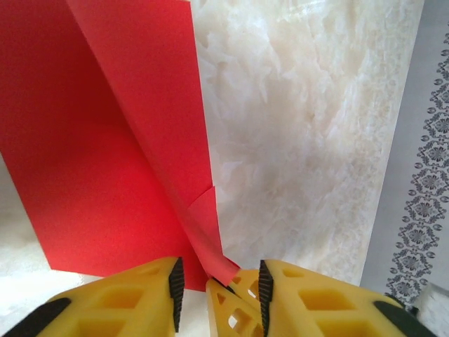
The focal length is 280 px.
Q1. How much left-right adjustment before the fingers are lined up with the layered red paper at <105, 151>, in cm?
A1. Left 5.3 centimetres

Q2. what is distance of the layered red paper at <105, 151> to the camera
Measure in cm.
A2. 12.4 centimetres

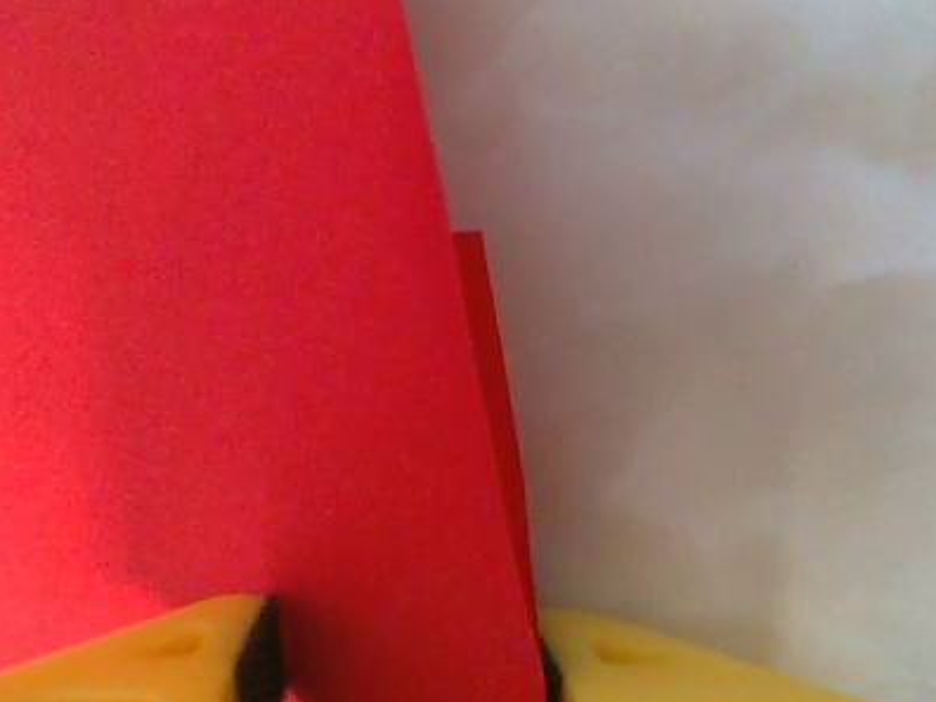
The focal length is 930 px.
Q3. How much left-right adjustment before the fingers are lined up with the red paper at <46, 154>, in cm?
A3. Left 3.3 centimetres

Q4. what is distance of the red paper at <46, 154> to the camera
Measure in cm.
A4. 8.5 centimetres

